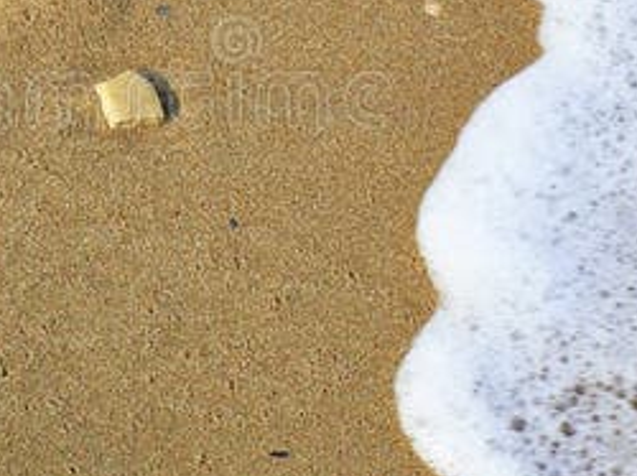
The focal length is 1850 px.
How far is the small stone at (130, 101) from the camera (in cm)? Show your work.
Edge pixels: (95, 101), (165, 101)
Actual size ≈ 9.9 cm
Size in the image = 165 - 95 = 70 px
Depth = focal length × actual size / size in the image = 1850 × 9.9 / 70 = 261.6 cm
